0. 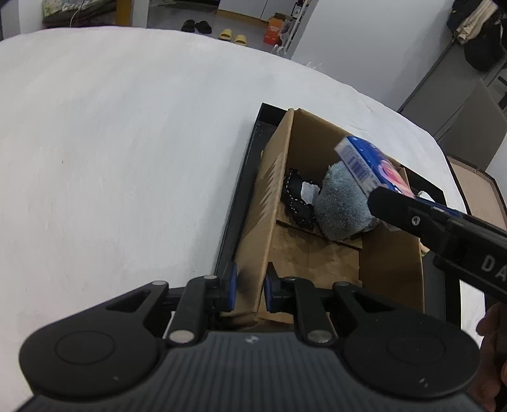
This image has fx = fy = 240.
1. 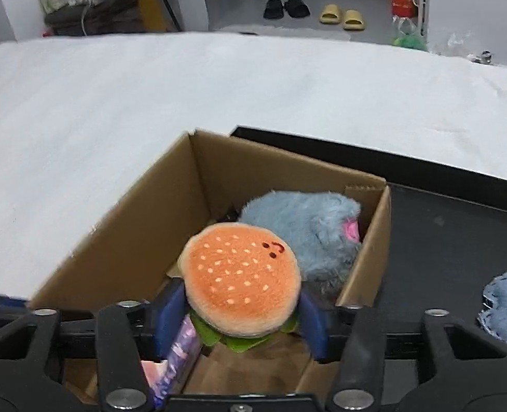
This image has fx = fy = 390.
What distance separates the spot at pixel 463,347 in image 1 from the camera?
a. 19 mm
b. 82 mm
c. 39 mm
b. 82 mm
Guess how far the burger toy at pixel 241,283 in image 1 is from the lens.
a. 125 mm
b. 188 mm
a. 125 mm
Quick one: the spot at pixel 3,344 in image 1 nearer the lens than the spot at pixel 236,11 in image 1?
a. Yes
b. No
a. Yes
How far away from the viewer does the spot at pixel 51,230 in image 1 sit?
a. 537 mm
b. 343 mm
b. 343 mm
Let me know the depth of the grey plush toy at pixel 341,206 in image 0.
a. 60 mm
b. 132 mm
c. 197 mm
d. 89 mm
c. 197 mm
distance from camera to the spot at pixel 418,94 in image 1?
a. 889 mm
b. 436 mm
b. 436 mm
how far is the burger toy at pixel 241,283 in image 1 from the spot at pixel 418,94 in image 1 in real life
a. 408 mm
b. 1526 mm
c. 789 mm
a. 408 mm
